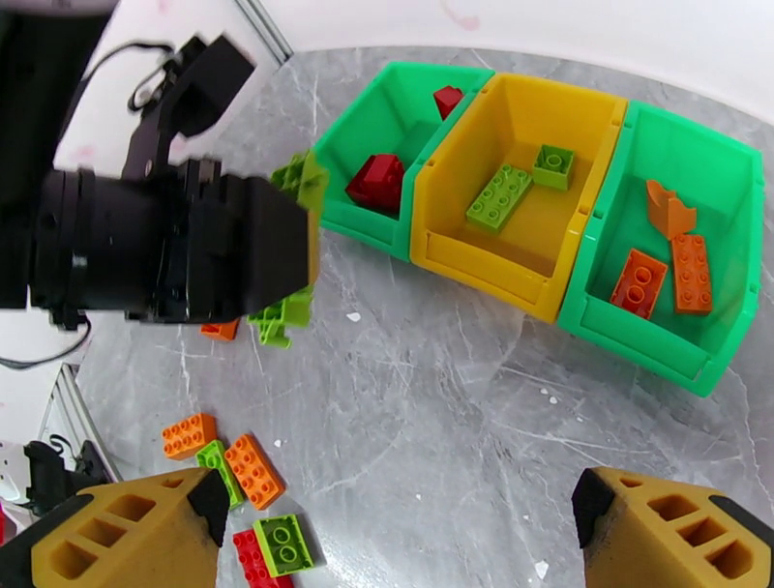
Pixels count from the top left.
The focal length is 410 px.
Panning which way, left or right, would carry the yellow bin @ 520,113 out of view before it ever reaches the centre?
left
Could a small leftward step, from the camera's view, help line the gripper up with the small lime-green studded plastic brick @ 281,540?
yes
If this photo were printed as a transparency, would the yellow bin @ 520,113 appear on the right or left when viewed face-up?
right
